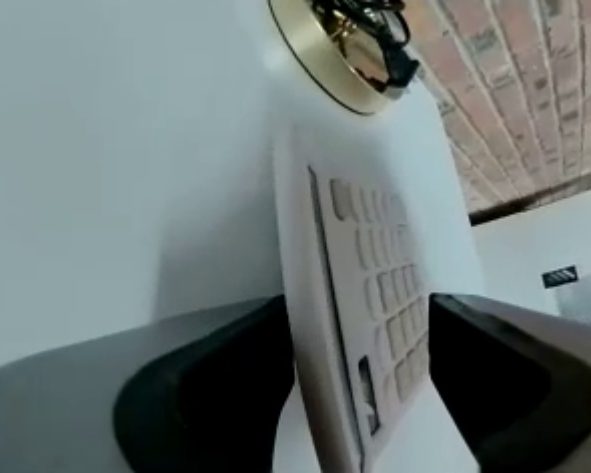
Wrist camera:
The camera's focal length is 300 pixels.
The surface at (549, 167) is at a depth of seven hundred nine millimetres.
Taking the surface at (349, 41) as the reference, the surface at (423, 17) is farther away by one hundred five millimetres.
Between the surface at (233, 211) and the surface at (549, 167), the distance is one thousand four millimetres.
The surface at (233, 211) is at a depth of one hundred twenty-five millimetres.
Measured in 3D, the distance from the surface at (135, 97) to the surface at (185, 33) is forty-five millimetres.
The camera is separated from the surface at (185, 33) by one hundred eighteen millimetres.
